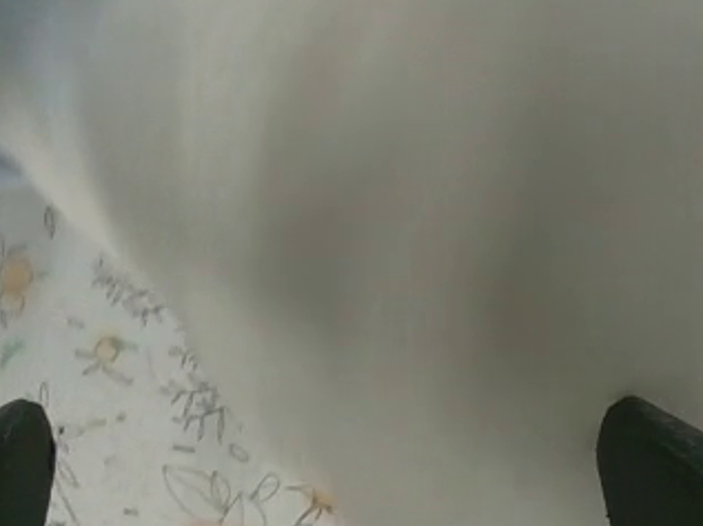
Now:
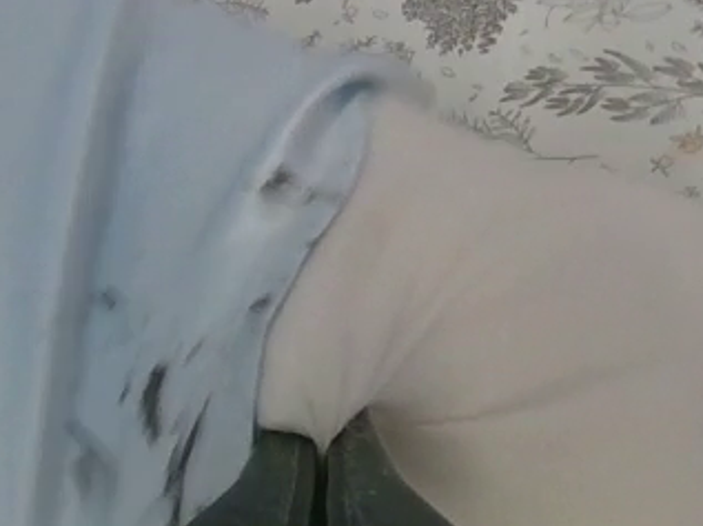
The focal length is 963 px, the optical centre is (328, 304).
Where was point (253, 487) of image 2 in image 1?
on the gripper
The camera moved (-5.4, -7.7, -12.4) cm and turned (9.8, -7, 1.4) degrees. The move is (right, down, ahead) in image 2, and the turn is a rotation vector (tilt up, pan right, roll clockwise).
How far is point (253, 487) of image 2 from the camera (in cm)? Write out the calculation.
Match in image 1: it moves with the camera, so can't triangulate
Estimated depth: about 10.5 cm
